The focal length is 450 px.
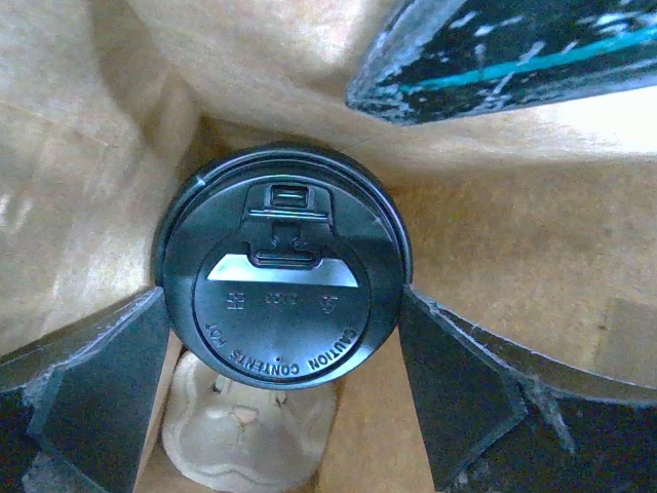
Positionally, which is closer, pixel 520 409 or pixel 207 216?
pixel 520 409

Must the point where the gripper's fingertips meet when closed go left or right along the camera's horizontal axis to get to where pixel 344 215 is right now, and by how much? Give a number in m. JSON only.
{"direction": "right", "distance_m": 0.020}

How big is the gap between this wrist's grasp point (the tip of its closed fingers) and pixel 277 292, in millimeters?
7

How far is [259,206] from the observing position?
0.437 ft

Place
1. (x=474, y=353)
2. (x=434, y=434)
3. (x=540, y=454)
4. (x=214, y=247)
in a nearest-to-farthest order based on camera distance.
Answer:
(x=540, y=454) < (x=474, y=353) < (x=434, y=434) < (x=214, y=247)

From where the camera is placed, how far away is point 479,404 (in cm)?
8.7

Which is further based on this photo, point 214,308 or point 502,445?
point 214,308

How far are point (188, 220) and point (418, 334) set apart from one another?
75 millimetres

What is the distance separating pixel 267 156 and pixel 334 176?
21mm

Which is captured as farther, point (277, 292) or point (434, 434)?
point (277, 292)

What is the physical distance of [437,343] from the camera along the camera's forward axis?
112 millimetres

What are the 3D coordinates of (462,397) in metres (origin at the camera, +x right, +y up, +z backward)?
(0.028, -0.032, -0.096)

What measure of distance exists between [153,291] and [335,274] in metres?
0.057

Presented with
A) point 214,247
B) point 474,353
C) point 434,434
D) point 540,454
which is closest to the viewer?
point 540,454

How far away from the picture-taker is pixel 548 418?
0.066m

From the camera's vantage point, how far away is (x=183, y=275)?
137mm

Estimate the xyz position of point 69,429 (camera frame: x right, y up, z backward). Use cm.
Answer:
(-4.7, -3.3, -7.5)

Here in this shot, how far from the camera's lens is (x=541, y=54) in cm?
5.7

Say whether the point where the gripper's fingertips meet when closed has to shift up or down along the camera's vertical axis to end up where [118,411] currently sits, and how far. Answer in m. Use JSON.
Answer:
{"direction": "down", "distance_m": 0.021}

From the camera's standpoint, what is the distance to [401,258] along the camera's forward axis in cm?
14.8

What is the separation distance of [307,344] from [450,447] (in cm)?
6.0

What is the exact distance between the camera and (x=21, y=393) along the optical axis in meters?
0.062

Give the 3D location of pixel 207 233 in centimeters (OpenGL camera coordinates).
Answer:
(-3.7, 0.4, -13.4)

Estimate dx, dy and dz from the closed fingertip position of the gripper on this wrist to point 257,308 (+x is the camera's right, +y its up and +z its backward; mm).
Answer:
(-8, -3, 5)

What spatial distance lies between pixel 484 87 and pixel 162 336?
113 mm

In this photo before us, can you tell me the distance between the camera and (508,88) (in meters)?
0.063
